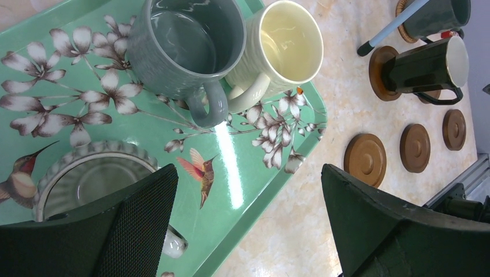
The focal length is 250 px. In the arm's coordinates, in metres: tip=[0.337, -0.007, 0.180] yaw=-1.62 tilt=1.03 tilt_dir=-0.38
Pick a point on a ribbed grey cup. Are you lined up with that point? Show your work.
Ribbed grey cup: pixel (86, 176)
Spot straight below the gripper: (183, 164)
Gap right in the image ≈ -0.094 m
Gap up in the image ≈ -0.011 m
Image right, in the arm's axes = (cos(yaw), sin(yaw)) = (cos(-1.62), sin(-1.62)) = (-0.049, -0.999)
Image up, in the arm's axes = (-sin(yaw), cos(yaw)) = (0.999, -0.049)
Move = gap right * image right + gap up * image up = -0.094 * (-0.049, -0.999) + (-0.011) * (0.999, -0.049) = (-0.006, 0.094) m
Goal = tip + move = (0.337, -0.007) + (-0.006, 0.094) = (0.331, 0.087) m
Distance to move = sqrt((-0.006)^2 + 0.094^2) = 0.094 m
Lined up (within 0.02 m)? 0.094 >= 0.02, so no
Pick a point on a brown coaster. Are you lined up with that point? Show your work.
Brown coaster: pixel (377, 75)
Spot straight below the gripper: (183, 164)
Gap right in the image ≈ 0.364 m
Gap up in the image ≈ 0.166 m
Image right, in the arm's axes = (cos(yaw), sin(yaw)) = (cos(-1.62), sin(-1.62)) = (-0.049, -0.999)
Image up, in the arm's axes = (-sin(yaw), cos(yaw)) = (0.999, -0.049)
Move = gap right * image right + gap up * image up = 0.364 * (-0.049, -0.999) + 0.166 * (0.999, -0.049) = (0.148, -0.372) m
Goal = tip + move = (0.337, -0.007) + (0.148, -0.372) = (0.485, -0.379) m
Distance to move = sqrt(0.148^2 + (-0.372)^2) = 0.400 m
Lined up (within 0.02 m)? 0.400 >= 0.02, so no
